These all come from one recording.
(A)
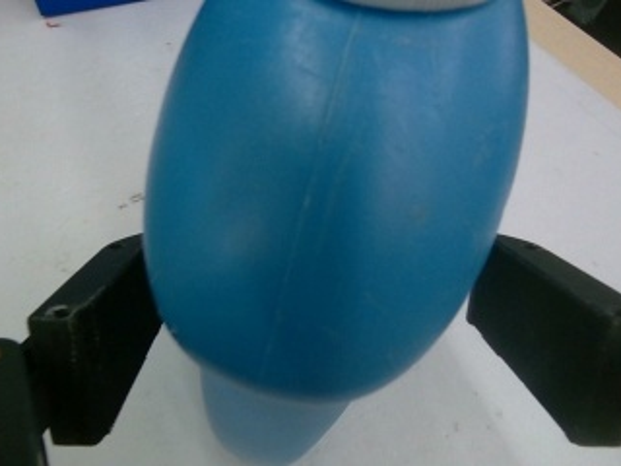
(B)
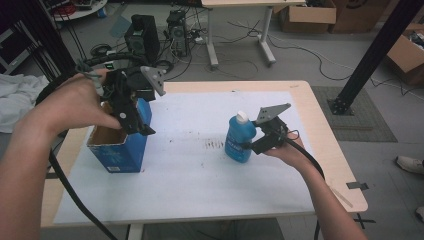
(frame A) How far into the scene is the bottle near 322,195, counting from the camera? Around 5.7 cm.
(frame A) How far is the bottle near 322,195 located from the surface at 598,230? Around 26.2 cm.
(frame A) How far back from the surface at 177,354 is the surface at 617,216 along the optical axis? Around 7.7 cm.
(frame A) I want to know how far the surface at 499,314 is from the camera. Around 9.4 cm.
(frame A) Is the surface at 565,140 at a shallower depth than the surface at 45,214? No.
